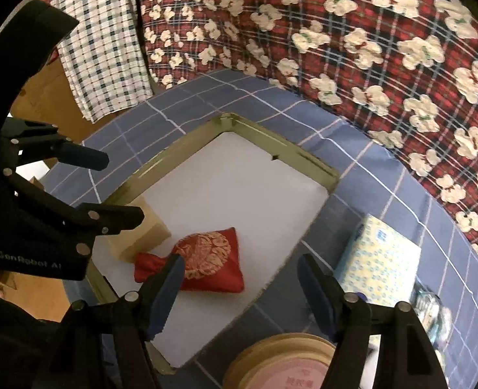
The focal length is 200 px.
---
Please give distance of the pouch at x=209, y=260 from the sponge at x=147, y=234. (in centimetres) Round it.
7 centimetres
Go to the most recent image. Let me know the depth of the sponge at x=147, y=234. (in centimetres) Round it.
18 centimetres
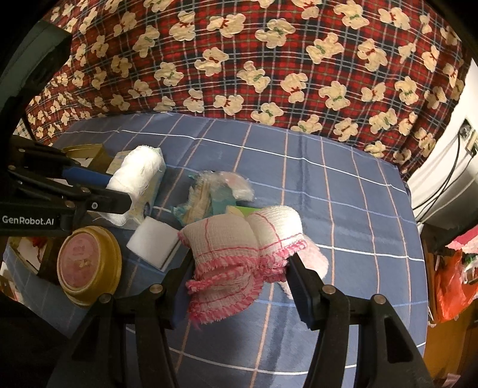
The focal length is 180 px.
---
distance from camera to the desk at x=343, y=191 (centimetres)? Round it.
32 centimetres
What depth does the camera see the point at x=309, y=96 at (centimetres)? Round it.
34 centimetres
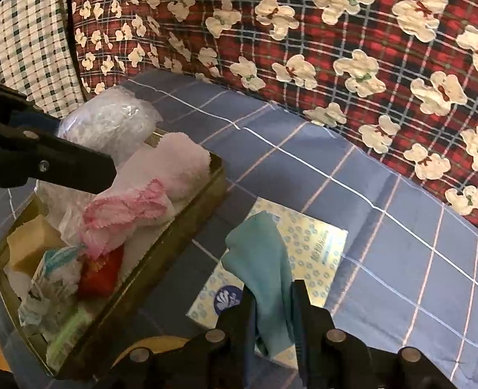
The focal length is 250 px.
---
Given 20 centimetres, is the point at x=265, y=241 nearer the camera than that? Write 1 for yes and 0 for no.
1
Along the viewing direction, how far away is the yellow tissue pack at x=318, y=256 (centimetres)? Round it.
19 centimetres
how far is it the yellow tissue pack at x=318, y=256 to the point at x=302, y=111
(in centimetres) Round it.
29 centimetres
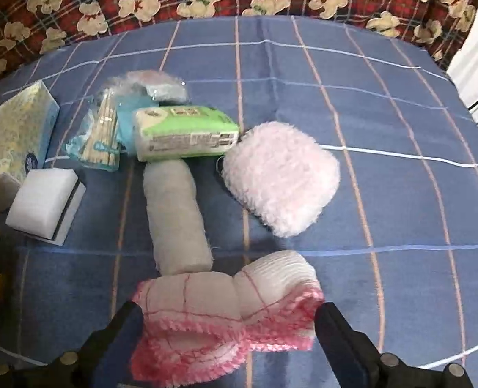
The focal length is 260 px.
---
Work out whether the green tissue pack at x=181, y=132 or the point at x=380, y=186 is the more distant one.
The point at x=380, y=186
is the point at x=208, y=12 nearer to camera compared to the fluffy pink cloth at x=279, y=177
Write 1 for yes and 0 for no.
0
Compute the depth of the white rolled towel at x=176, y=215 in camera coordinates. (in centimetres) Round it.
15 centimetres
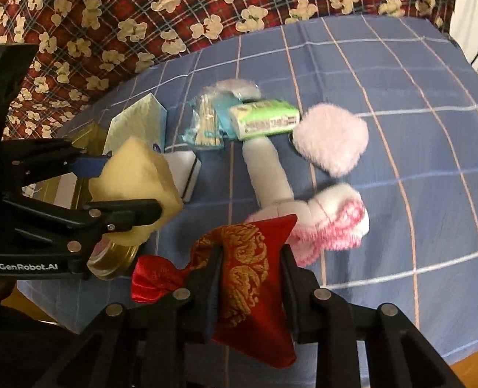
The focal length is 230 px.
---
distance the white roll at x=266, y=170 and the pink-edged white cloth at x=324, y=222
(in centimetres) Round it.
8 centimetres
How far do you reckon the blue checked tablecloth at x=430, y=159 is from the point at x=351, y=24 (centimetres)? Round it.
33 centimetres
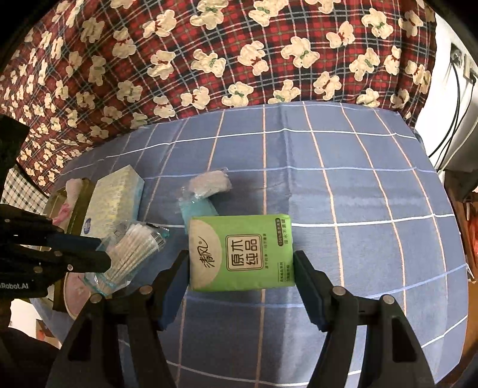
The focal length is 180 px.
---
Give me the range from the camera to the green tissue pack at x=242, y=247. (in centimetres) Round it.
11 centimetres
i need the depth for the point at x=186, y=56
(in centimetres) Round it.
27 centimetres
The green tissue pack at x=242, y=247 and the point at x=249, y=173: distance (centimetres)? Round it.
18 centimetres
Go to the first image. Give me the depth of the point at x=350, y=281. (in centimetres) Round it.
15 centimetres
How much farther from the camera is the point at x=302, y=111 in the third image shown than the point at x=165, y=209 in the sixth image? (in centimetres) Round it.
14 centimetres
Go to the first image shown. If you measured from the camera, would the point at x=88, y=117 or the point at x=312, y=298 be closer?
The point at x=312, y=298
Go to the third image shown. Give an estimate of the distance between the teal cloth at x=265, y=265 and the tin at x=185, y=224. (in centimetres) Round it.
15 centimetres
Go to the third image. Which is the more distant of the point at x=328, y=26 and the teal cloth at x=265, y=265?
The point at x=328, y=26
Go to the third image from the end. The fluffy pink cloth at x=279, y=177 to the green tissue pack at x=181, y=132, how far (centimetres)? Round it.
7 centimetres
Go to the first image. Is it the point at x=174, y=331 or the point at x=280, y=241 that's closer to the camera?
The point at x=174, y=331
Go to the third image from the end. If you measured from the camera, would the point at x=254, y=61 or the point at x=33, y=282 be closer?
The point at x=33, y=282
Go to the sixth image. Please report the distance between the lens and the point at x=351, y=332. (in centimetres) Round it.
5 centimetres
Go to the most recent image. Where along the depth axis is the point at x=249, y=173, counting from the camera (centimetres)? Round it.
27 centimetres
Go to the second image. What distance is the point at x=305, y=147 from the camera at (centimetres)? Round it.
39 centimetres
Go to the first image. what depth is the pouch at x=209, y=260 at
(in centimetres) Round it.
17 centimetres
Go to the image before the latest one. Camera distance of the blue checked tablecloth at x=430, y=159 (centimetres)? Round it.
18 centimetres
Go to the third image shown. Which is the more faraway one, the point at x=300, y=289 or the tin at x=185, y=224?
The tin at x=185, y=224
